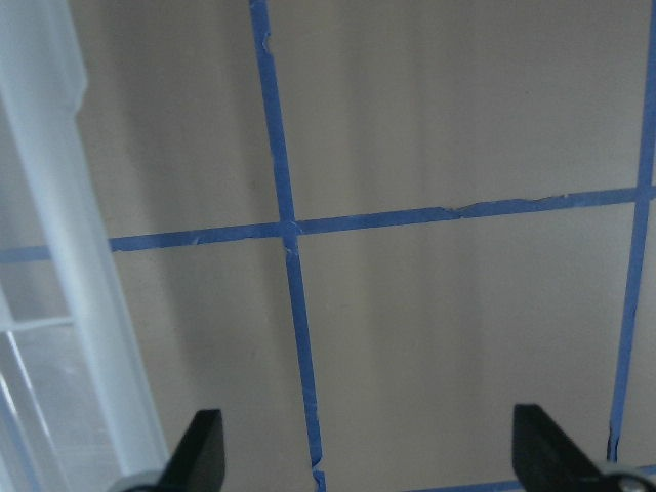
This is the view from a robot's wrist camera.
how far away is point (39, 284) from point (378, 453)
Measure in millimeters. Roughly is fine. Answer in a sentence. From point (378, 453) to point (39, 284) it is 282 mm.
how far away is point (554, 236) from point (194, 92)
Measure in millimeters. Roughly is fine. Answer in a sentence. From point (194, 92) to point (554, 236) it is 254 mm.
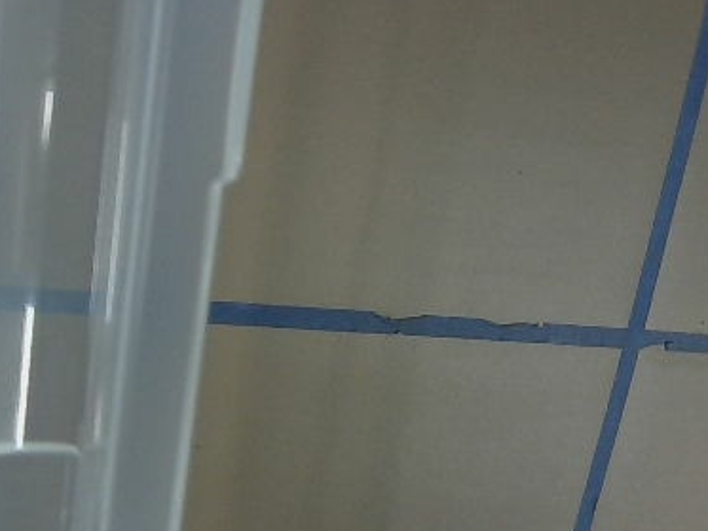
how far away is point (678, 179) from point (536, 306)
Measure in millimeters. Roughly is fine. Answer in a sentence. From point (536, 306) to point (678, 179) it is 88 mm.
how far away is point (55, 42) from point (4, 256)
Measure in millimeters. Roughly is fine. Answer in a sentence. From point (4, 256) to point (55, 42) it is 82 mm.
